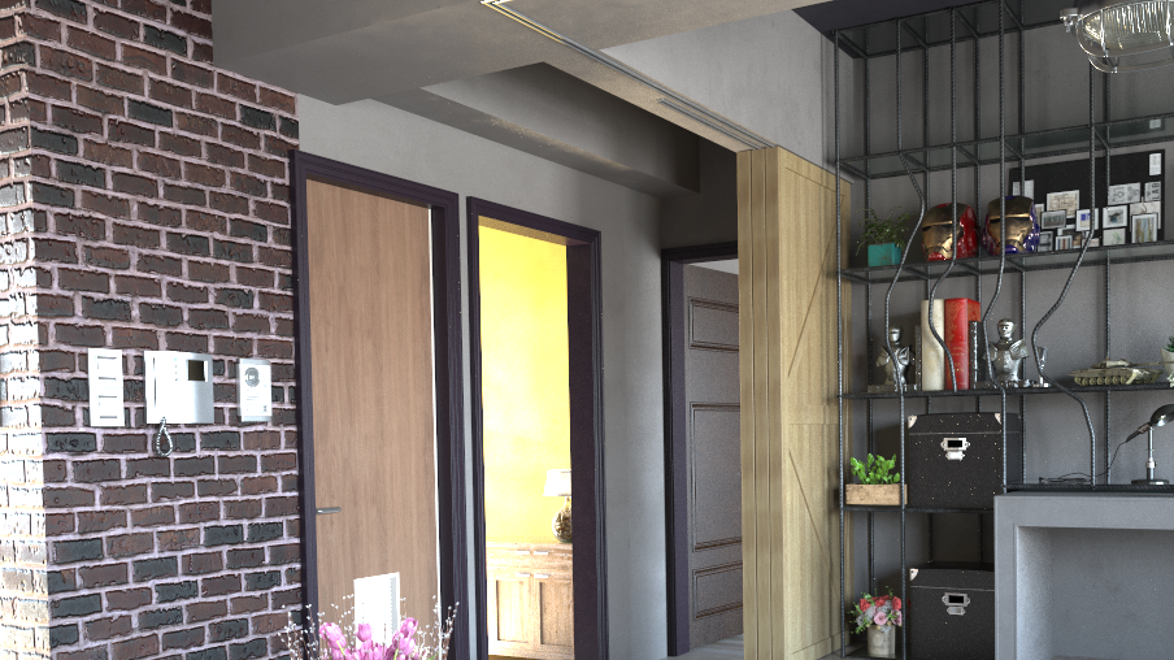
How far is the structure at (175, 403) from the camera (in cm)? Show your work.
Edge pixels: (162, 350), (165, 455)
Real size ≈ 37.5 cm
Size in pixels = √((165 − 162)² + (455 − 350)²) = 105 px
Focal length ≈ 1150 px
Depth = focal length × real size ÷ size in pixels = 1150 × 37.5 ÷ 105 = 410.7 cm
